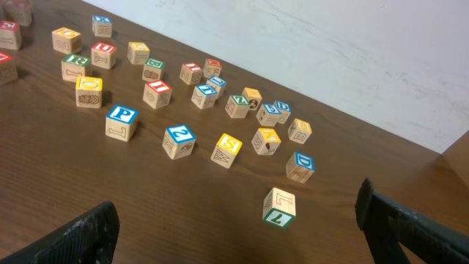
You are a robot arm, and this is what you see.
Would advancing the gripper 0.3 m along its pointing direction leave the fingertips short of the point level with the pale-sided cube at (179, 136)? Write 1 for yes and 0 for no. 0
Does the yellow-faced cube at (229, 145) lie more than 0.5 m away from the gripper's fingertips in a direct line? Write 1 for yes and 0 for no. 0
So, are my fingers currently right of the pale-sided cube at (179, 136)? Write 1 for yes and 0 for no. 1
